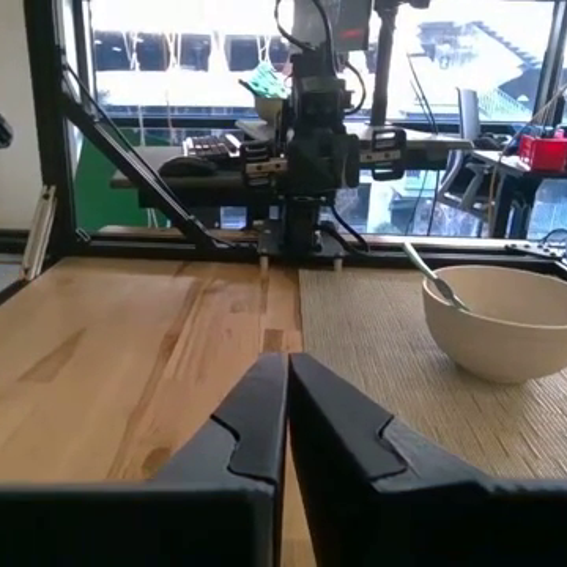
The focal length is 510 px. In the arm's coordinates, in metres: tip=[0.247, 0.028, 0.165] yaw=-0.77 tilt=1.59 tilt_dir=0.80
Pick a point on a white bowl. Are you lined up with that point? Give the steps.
White bowl: pixel (528, 328)
Spot straight below the gripper: below the picture
Offset right in the picture ≈ 0.216 m
Offset up in the picture ≈ 0.273 m
Picture right, in the arm's axes = (cos(yaw), sin(yaw)) = (cos(-0.77), sin(-0.77)) = (0.718, -0.696)
Picture up, in the arm's axes = (-sin(yaw), cos(yaw)) = (0.696, 0.718)
Move = offset right × picture right + offset up × picture up = 0.216 × (0.718, -0.696) + 0.273 × (0.696, 0.718) = (0.345, 0.046) m
New position = tip + move = (0.247, 0.028) + (0.345, 0.046) = (0.592, 0.074) m
Length of the move = √(0.345² + 0.046²) = 0.348 m
Lined up (within 0.02 m)? 0.348 ≥ 0.02, so no
